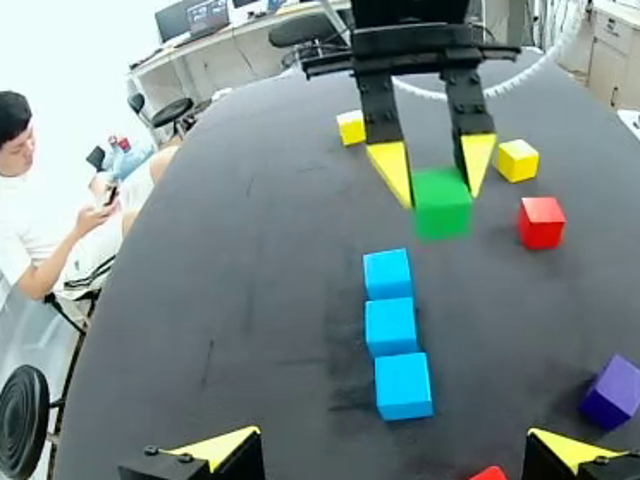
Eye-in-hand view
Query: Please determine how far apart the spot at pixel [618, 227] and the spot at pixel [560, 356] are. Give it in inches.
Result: Approx. 6.1 inches
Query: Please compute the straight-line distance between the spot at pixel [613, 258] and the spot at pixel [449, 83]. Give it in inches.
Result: Approx. 7.8 inches
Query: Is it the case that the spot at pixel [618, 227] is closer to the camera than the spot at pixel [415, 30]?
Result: No
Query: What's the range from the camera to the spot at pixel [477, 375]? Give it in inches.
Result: Approx. 7.9 inches
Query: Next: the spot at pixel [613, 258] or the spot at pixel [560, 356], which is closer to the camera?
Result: The spot at pixel [560, 356]
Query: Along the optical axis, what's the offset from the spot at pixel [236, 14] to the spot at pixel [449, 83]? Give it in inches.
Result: Approx. -84.4 inches
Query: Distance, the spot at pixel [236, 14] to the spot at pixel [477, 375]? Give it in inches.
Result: Approx. 115.0 inches
